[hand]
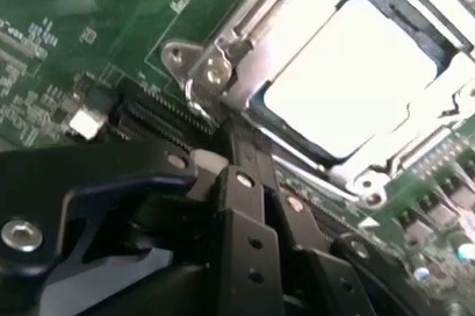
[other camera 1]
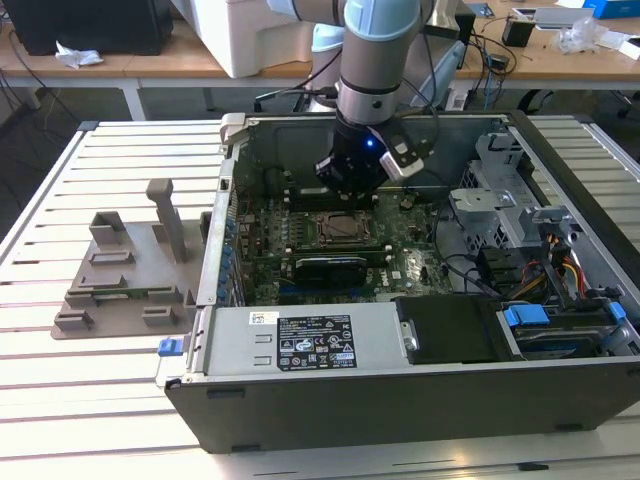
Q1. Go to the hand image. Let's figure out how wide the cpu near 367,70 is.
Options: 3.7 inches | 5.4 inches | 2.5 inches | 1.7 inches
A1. 1.7 inches

